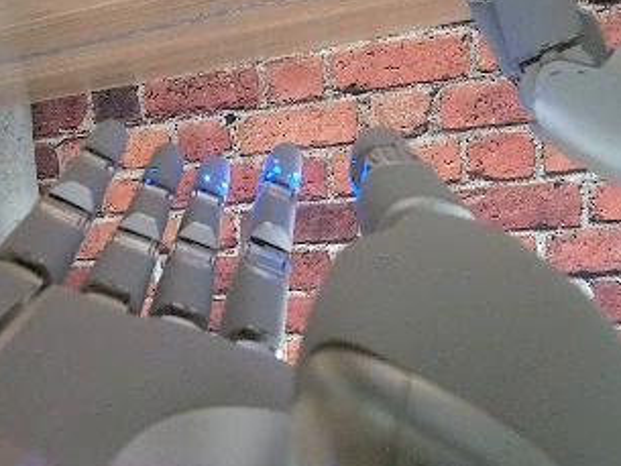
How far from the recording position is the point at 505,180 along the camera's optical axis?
0.714 m

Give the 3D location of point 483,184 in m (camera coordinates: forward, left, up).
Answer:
(0.716, -0.238, 0.067)

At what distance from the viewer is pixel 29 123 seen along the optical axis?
2.403ft

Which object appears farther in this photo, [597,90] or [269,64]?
[269,64]

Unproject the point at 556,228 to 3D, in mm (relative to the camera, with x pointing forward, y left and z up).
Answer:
(726, -334, 8)

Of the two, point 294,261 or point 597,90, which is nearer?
point 597,90

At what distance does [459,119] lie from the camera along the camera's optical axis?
0.699 meters

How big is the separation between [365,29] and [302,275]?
35.5cm

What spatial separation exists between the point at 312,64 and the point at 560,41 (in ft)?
1.771

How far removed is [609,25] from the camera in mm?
672

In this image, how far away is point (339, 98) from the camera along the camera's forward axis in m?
0.700

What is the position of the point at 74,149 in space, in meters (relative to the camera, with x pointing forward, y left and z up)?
(0.734, 0.422, 0.138)

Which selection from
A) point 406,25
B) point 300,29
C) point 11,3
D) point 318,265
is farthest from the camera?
point 318,265

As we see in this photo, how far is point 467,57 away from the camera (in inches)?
26.85

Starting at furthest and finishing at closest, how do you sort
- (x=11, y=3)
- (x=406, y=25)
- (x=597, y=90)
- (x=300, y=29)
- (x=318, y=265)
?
(x=318, y=265)
(x=406, y=25)
(x=300, y=29)
(x=11, y=3)
(x=597, y=90)

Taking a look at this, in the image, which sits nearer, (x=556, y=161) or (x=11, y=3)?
(x=11, y=3)

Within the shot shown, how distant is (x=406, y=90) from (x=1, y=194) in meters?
0.728

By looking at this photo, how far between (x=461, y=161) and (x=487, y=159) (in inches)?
1.34

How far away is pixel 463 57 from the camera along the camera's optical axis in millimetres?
682

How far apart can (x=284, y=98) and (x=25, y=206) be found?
52.7 cm

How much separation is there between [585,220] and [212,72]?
0.573 meters

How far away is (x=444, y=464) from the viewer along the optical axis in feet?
0.154

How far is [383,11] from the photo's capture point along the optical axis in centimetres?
54.7
